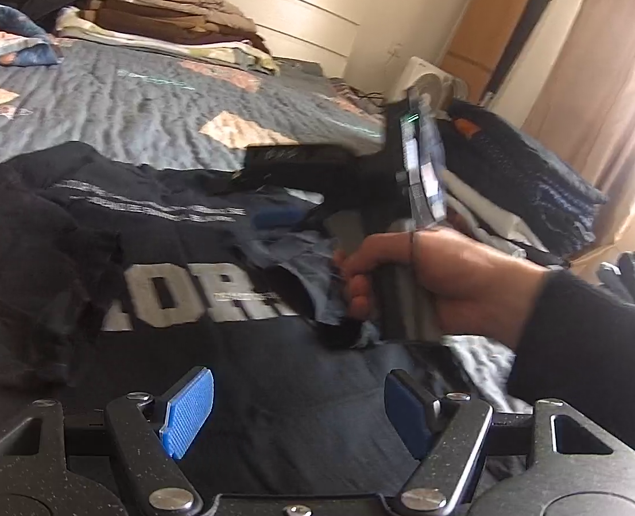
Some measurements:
Query: Depth of the surface at column 244, row 348 from the viewer?
Result: The depth is 31 centimetres.
Query: Say the depth of the surface at column 24, row 179.
Result: 29 centimetres from the camera.
Query: Say the depth of the surface at column 537, row 60.
Result: 165 centimetres from the camera.
Query: How far is the surface at column 180, row 29 from me, looking through this camera?
Result: The surface at column 180, row 29 sits about 109 centimetres away.
Query: Taking depth into account, what's the distance between the surface at column 24, row 179 and the surface at column 244, row 348?
Result: 23 centimetres or so.
